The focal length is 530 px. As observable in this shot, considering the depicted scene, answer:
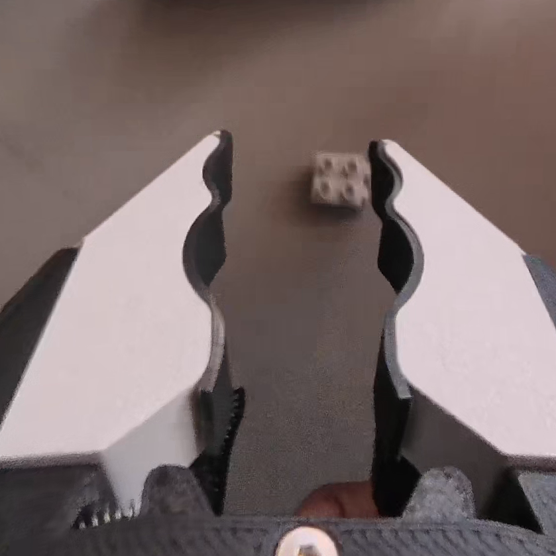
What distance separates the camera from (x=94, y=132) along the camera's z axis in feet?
0.654

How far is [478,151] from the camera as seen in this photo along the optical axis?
17.1 centimetres

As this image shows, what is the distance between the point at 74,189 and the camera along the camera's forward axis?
0.198 m

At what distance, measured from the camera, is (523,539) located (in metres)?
0.056

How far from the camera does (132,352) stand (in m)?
0.079

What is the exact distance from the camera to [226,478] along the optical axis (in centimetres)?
17.4

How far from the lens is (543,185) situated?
0.165 metres

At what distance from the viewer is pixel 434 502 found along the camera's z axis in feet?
0.204

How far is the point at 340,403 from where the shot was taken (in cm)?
17.0
